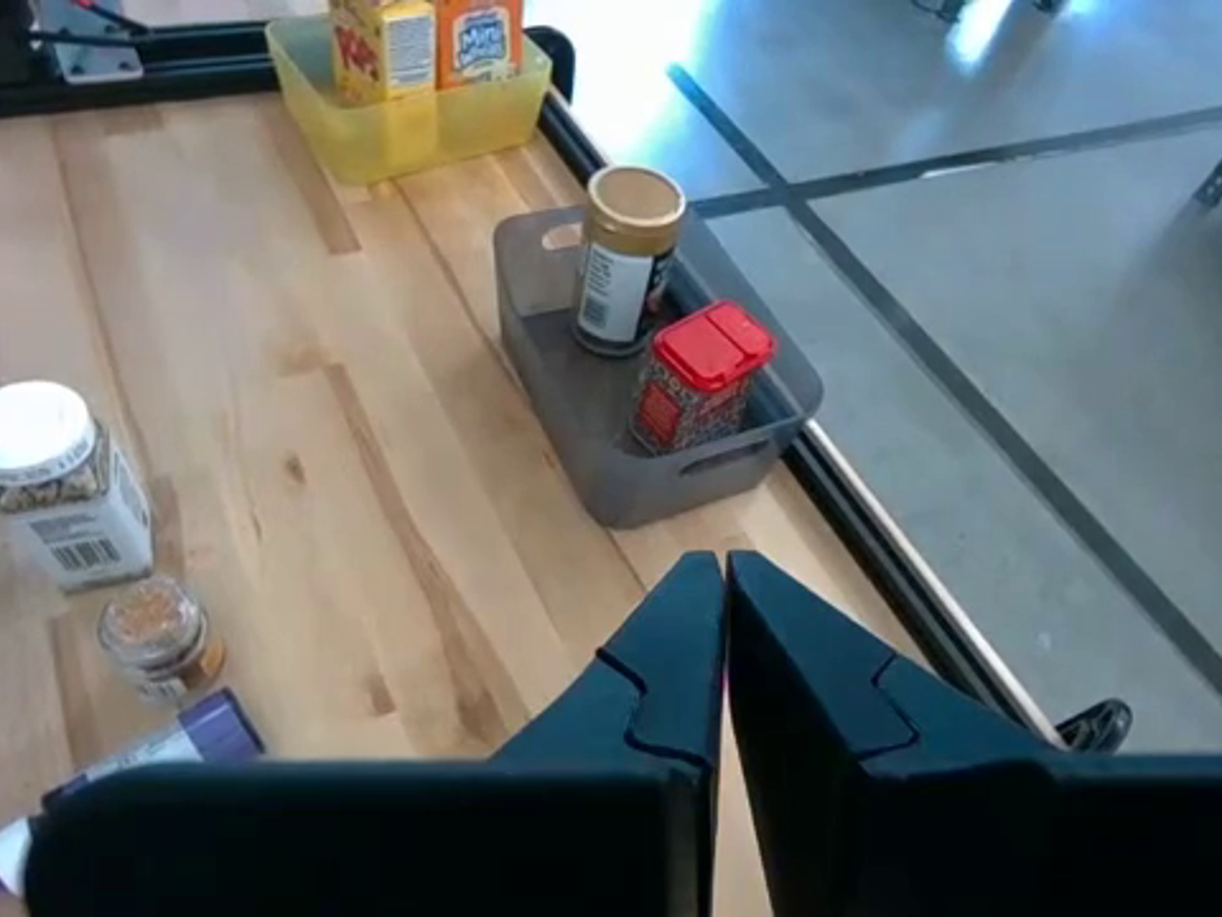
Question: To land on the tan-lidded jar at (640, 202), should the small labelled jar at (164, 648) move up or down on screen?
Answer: Up.

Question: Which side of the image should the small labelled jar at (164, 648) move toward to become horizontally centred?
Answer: Right.

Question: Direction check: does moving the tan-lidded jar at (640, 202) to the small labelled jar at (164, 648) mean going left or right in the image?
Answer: Left.

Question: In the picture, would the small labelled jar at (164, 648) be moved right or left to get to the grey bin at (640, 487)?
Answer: Right.

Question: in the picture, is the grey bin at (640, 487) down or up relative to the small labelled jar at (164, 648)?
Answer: Up.

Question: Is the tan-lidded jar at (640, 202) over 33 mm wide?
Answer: Yep.

